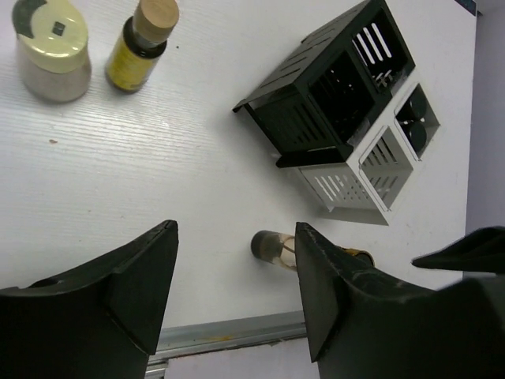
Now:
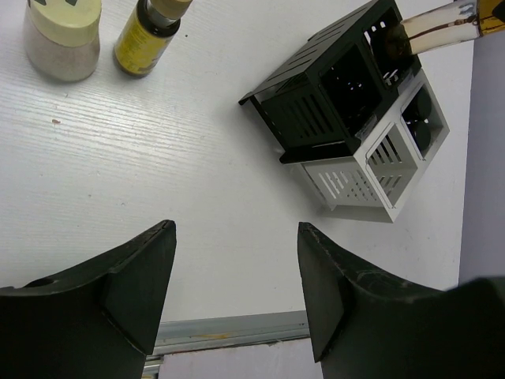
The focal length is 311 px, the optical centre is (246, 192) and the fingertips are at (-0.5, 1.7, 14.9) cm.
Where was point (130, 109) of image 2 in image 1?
[125, 124]
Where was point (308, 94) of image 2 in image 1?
[298, 103]
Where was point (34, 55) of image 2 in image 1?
[28, 80]
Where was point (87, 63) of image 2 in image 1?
[80, 83]
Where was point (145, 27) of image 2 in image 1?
[132, 50]
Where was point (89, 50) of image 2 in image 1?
[80, 72]
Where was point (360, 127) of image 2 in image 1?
[352, 133]
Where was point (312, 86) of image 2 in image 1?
[302, 96]
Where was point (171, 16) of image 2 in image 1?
[155, 40]
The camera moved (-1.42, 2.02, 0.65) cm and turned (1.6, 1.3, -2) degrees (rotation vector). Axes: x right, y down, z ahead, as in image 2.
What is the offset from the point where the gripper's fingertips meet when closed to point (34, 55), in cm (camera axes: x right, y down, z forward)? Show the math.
In image 1: (28, 80)
Lens distortion: small
Corrected for the turn = (28, 80) rotated by (-1.6, -1.3, 2) degrees = (24, 80)
Parallax in y = 80 - 55 = 25 px
Pixels from centre = 80 - 192 = -112 px
Depth = (focal length * move down - pixels from centre * move ahead) / parallax = (311 * 2.02 - (-112) * 0.65) / 25 = (628.22 - (-72.8)) / 25 = 701.02 / 25 = 28.0 cm
Right of the camera ≈ -19.4 cm
Down from the camera ≈ -12.5 cm
From the fingertips = (right, down, depth) - fingertips = (-19.4, -12.5, 28.0) - (-0.5, 1.7, 14.9) = (-18.9, -14.2, 13.1) cm
Between the fingers? no
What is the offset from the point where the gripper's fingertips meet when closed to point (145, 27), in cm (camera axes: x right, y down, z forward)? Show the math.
In image 1: (132, 50)
Lens distortion: small
Corrected for the turn = (132, 50) rotated by (-1.6, -1.3, 2) degrees = (130, 55)
Parallax in y = 55 - 27 = 28 px
Pixels from centre = 55 - 192 = -137 px
Depth = (focal length * move down - pixels from centre * move ahead) / parallax = (311 * 2.02 - (-137) * 0.65) / 28 = (628.22 - (-89.05)) / 28 = 717.27 / 28 = 25.6 cm
Right of the camera ≈ -8.4 cm
Down from the camera ≈ -13.8 cm
From the fingertips = (right, down, depth) - fingertips = (-8.4, -13.8, 25.6) - (-0.5, 1.7, 14.9) = (-7.9, -15.5, 10.7) cm
Between the fingers? no
